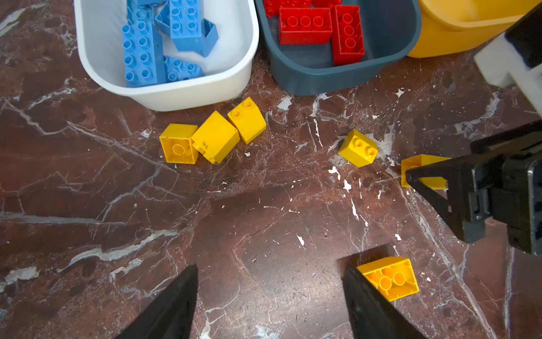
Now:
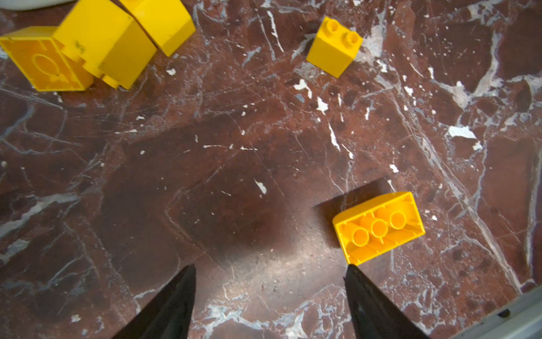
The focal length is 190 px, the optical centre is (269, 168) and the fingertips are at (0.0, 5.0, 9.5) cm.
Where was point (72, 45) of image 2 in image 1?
[201, 144]
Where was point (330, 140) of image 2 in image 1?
[352, 211]
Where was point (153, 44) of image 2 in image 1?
[239, 137]
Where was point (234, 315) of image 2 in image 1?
[274, 336]
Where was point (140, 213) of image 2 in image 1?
[216, 249]
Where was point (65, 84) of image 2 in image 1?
[184, 159]
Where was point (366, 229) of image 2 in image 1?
[376, 282]
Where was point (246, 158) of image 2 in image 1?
[292, 218]
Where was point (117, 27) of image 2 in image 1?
[227, 135]
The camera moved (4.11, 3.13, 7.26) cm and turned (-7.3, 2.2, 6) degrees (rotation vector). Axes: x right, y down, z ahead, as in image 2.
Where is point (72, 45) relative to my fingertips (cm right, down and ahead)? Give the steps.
Match in image 1: (201, 144)
Lens distortion: small
Without the rotation = (201, 144) rotated by (7.3, -2.2, -6) degrees = (187, 126)
Disparity in x = 187 - 72 = 115 px
Pixels from centre = 187 - 269 = -82 px
Depth = (focal length * move right - pixels from centre * move ahead) / disparity = (190 * 4.11 - (-82) * 7.26) / 115 = (780.9 - (-595.32)) / 115 = 1376.22 / 115 = 12.0 cm
Right of the camera ~ -12.5 cm
Down from the camera ~ -7.3 cm
From the fingertips = (right, down, depth) - fingertips = (-12.5, -7.3, 12.0) - (0.0, 5.0, 9.5) = (-12.5, -12.3, 2.5) cm
Between the fingers? no
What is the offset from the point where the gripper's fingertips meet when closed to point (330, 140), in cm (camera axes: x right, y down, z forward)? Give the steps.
Match in image 1: (352, 211)
Lens distortion: small, but non-square pixels can throw off triangulation
Depth ~ 16.3 cm
Right of the camera ~ 5.3 cm
Down from the camera ~ -2.2 cm
From the fingertips = (right, down, depth) - fingertips = (5.3, -2.2, 16.3) - (0.0, 5.0, 9.5) = (5.3, -7.2, 6.8) cm
Between the fingers? no
